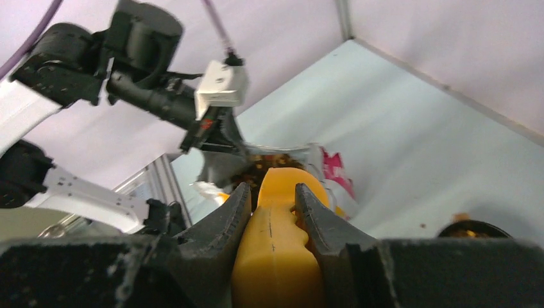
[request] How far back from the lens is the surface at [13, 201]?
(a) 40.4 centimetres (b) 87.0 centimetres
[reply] (a)
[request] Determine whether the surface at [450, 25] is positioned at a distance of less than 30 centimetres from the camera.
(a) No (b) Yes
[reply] (a)
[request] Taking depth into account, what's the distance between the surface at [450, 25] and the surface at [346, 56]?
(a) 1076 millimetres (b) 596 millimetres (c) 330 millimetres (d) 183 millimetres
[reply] (c)
